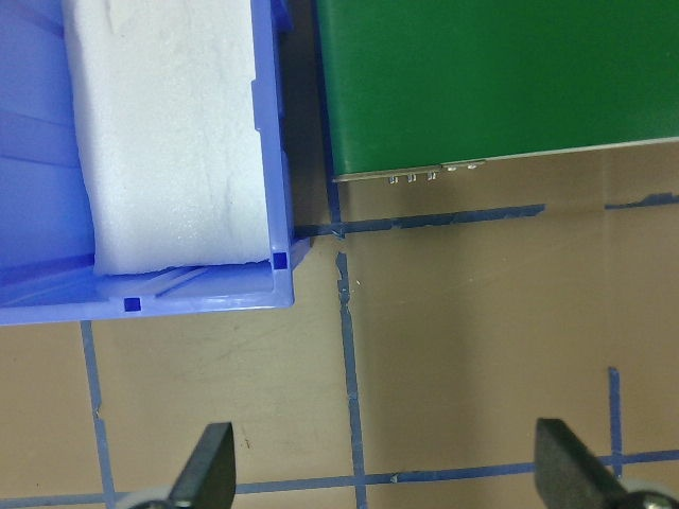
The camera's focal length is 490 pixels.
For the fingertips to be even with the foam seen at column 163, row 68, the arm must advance 25.7 cm.
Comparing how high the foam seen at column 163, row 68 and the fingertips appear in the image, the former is higher.
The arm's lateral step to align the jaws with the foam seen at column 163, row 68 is 15.8 cm left.
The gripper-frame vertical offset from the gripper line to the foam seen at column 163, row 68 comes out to 18.1 cm up.
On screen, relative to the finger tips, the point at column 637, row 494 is lower.
